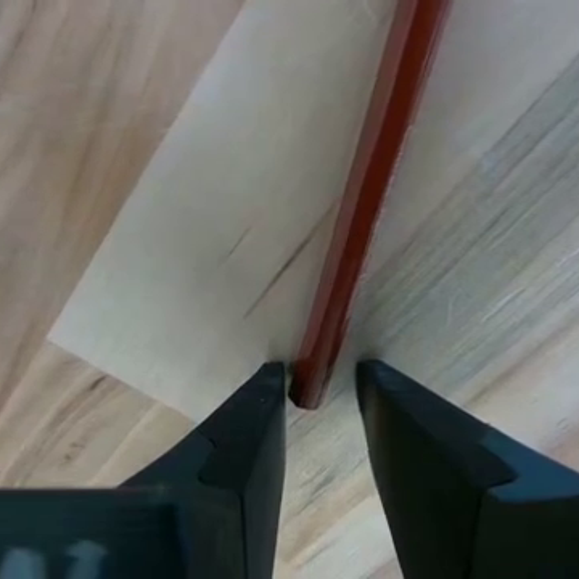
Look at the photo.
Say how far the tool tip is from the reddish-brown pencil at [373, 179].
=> 46 millimetres
